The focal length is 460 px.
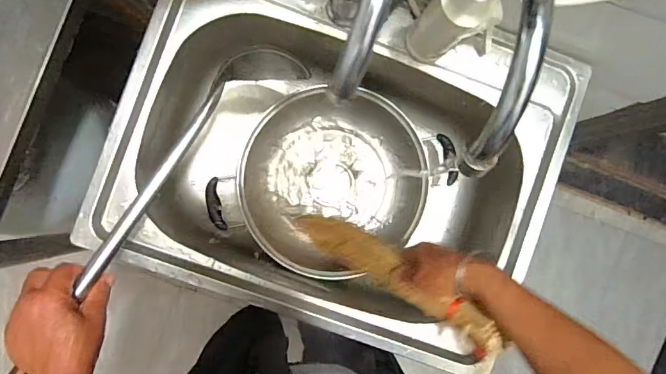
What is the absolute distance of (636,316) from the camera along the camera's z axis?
1353 millimetres

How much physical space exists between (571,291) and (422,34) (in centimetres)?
111.9

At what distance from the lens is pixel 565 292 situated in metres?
1.332

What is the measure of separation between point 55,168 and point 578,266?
134.4 cm

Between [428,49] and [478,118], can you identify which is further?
[478,118]

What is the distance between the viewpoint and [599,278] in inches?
53.45

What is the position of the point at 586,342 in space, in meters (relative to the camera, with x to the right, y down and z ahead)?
(0.207, 0.127, 0.376)

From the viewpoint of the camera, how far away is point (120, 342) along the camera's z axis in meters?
1.215

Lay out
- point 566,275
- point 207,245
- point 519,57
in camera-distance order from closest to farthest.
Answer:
point 519,57, point 207,245, point 566,275

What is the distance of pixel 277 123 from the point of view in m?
0.710

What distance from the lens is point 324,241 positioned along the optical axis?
0.681 metres

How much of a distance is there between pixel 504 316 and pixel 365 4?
0.308 m

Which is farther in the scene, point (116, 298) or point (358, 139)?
point (116, 298)

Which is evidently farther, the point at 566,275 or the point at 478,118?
the point at 566,275

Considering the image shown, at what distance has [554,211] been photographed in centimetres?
133.9

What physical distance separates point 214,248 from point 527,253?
1.310ft

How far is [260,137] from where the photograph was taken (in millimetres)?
705

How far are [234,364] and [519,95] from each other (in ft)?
2.704

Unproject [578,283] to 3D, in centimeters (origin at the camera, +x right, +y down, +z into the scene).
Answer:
(72.0, 28.2, 134.9)

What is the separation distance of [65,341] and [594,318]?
1.395 m

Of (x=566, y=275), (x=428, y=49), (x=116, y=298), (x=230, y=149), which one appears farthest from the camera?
(x=566, y=275)

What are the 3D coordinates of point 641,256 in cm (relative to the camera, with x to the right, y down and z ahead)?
(91.2, 20.6, 136.3)

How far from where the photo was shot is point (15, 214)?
2.365 feet
